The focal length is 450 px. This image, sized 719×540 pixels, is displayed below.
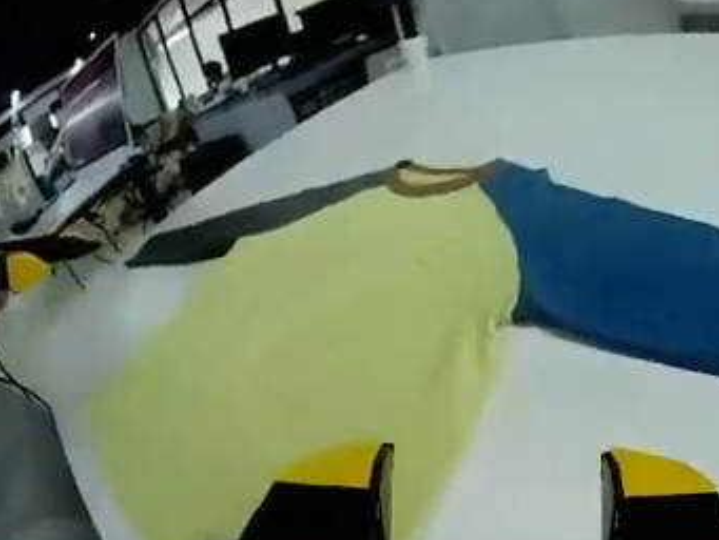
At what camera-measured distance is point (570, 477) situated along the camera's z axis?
0.538ft

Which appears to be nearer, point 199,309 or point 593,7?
point 199,309

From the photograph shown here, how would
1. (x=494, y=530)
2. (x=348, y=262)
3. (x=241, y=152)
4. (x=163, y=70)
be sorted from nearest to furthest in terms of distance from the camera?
(x=494, y=530)
(x=348, y=262)
(x=241, y=152)
(x=163, y=70)

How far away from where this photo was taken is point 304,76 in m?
2.305

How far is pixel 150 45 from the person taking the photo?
217.42 inches

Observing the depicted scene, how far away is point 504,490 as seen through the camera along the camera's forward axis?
17.4cm

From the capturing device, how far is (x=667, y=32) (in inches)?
70.51

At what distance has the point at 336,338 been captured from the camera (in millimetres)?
309

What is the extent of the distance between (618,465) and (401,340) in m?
0.202

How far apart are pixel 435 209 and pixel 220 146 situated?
8.429 ft

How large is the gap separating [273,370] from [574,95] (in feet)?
1.721

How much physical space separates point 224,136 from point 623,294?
2.871 m

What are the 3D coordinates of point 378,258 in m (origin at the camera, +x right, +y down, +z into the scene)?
(0.016, -0.009, 0.370)

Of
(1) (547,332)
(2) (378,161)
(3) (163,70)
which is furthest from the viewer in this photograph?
(3) (163,70)

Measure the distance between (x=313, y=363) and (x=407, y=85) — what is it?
805 millimetres

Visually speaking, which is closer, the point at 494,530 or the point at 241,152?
the point at 494,530

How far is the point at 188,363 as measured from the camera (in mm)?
359

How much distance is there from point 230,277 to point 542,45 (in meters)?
0.906

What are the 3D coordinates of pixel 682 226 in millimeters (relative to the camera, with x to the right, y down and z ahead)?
(218, -29, 248)

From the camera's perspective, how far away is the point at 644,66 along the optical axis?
55.9cm

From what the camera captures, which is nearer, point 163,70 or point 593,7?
point 593,7

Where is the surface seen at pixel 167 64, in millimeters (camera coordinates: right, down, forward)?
(-2949, -2785, 5550)

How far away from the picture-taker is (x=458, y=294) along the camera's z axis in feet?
0.950
